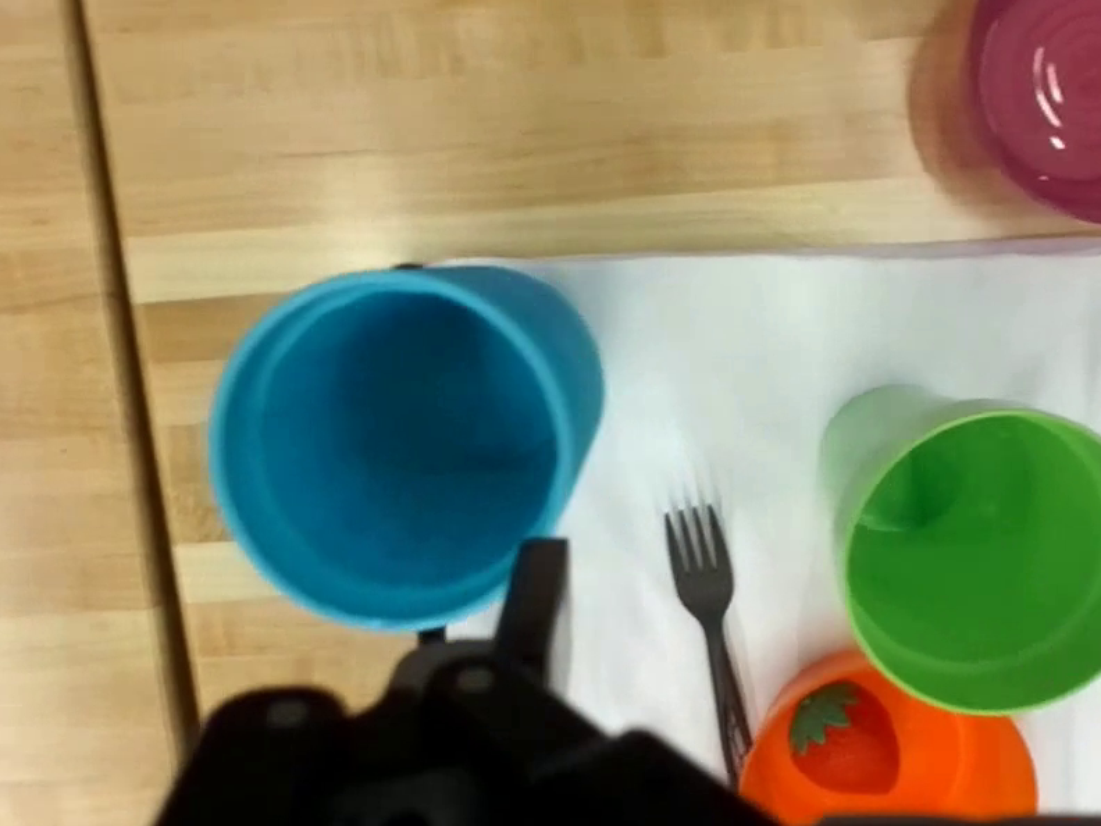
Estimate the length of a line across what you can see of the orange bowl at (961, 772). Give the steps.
Actual size ≈ 10.7 cm
Opposite edges: (755, 742), (1018, 730)
Size in the image = √((1018 − 755)² + (742 − 730)²) = 263 px
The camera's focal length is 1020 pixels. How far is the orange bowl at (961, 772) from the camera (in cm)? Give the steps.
Distance = focal length × actual size ÷ size in the image = 1020 × 10.7 ÷ 263 = 41.5 cm
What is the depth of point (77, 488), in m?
0.45
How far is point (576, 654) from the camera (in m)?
0.46
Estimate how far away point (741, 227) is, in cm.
42.1
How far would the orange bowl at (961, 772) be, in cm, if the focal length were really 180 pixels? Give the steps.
Distance = focal length × actual size ÷ size in the image = 180 × 10.7 ÷ 263 = 7.3 cm
